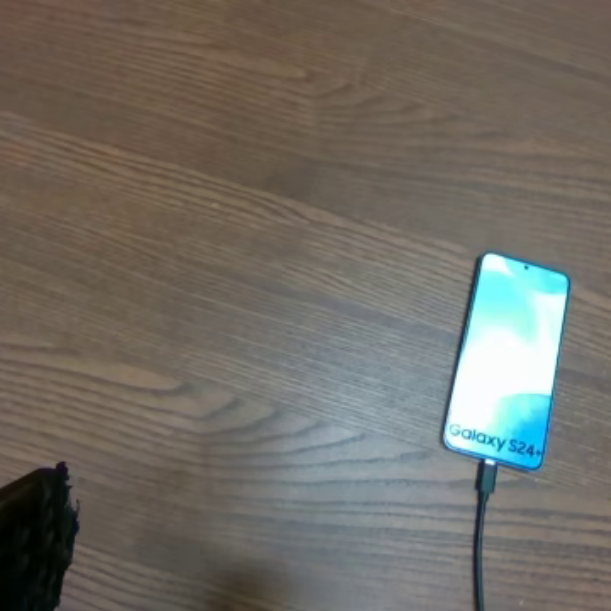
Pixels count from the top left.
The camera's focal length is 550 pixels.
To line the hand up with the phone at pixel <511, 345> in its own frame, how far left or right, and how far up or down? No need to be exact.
Go 13 centimetres to the right and 14 centimetres down.
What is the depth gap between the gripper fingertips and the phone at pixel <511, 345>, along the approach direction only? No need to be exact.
29 centimetres more.
